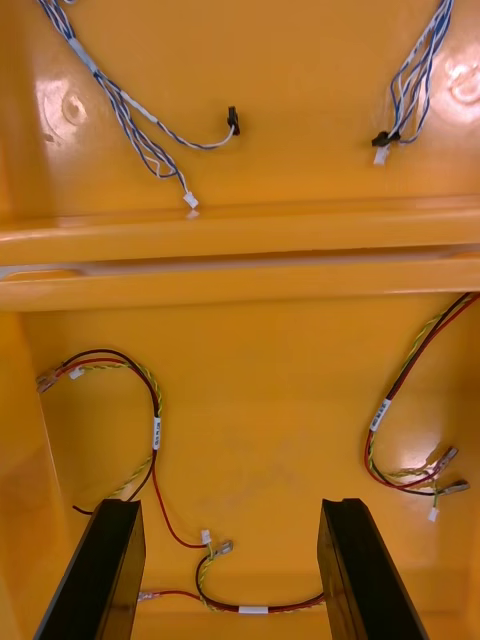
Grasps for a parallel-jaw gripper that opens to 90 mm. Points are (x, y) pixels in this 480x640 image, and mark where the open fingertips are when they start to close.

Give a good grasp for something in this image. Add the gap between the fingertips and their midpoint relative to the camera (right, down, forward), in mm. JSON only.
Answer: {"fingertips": [[356, 127], [410, 153]], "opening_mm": 33, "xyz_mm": [82, -96, 210]}

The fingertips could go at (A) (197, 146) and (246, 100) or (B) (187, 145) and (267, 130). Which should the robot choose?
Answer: A

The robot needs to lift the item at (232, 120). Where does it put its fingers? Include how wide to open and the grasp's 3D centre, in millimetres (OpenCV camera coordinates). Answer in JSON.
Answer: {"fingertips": [[216, 65], [246, 184]], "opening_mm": 61, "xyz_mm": [0, -103, 210]}

